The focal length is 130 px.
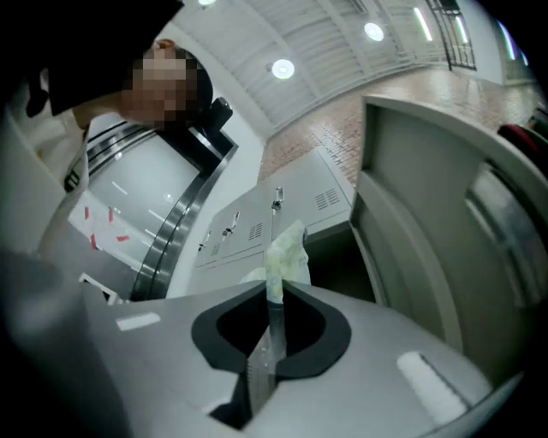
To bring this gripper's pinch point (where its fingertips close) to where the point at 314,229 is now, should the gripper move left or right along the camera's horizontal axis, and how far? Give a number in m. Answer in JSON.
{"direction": "right", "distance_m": 0.107}

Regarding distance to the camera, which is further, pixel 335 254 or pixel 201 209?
pixel 201 209

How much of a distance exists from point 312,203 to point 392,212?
0.269 meters

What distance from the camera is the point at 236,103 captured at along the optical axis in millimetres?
2308

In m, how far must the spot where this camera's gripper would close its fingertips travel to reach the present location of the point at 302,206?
0.321

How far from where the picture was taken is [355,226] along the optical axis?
10.02 inches

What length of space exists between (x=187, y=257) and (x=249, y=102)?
3.488 metres

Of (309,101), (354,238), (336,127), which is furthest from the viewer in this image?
(309,101)

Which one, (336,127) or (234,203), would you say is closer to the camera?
(234,203)

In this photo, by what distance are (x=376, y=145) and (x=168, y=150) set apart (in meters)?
1.580

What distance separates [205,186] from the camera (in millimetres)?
1013

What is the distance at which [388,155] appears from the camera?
0.388 ft

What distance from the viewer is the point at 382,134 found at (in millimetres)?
115

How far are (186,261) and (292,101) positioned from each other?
360.3 centimetres

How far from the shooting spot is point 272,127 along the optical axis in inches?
114.66

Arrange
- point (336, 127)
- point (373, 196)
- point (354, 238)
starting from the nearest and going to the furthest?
point (373, 196) < point (354, 238) < point (336, 127)

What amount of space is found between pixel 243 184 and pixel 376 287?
5.054 feet

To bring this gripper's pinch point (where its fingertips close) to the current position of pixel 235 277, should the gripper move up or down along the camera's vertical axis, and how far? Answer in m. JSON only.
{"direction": "down", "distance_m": 0.152}

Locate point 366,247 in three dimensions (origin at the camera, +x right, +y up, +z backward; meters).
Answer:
(0.175, -0.058, -0.215)

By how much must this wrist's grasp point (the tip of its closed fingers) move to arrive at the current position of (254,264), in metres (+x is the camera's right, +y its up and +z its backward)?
(-0.059, -0.095, -0.281)

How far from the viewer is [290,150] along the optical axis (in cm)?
175.3

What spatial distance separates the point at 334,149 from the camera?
3.825 ft

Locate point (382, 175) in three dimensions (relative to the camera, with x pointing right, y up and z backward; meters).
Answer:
(0.143, 0.056, -0.141)

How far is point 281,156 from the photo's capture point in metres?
1.846

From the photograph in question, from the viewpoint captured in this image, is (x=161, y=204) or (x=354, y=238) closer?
(x=354, y=238)

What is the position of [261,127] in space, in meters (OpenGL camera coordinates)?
(-0.345, 2.198, -2.759)

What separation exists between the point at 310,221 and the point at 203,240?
2.464ft
